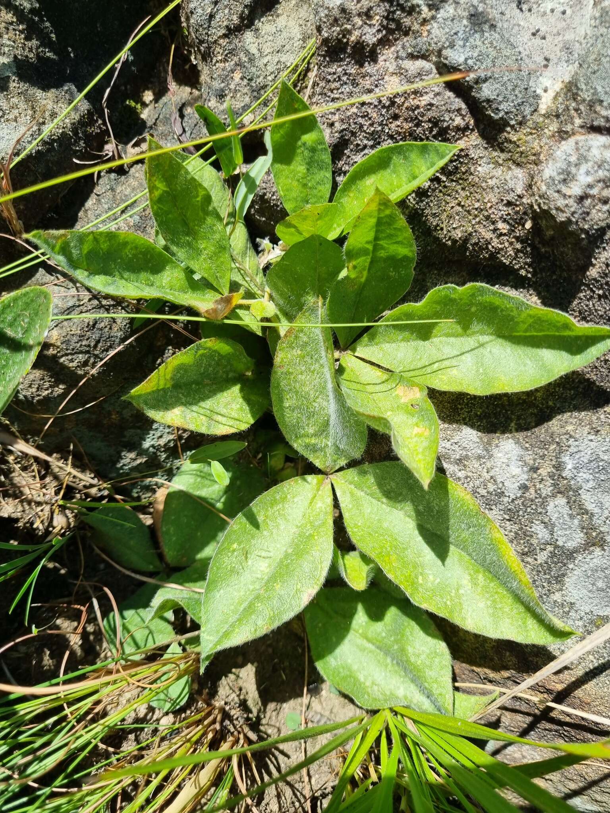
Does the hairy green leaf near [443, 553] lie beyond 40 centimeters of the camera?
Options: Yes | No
No
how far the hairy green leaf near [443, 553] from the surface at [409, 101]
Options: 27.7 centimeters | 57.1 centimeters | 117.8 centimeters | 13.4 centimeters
13.4 centimeters
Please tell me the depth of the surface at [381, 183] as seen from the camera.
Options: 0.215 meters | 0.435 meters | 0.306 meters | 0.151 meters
0.215 meters
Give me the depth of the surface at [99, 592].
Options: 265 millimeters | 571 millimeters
265 millimeters
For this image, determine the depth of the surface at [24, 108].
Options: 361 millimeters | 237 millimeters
237 millimeters
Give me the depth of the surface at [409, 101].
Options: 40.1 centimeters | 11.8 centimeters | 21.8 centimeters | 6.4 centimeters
21.8 centimeters
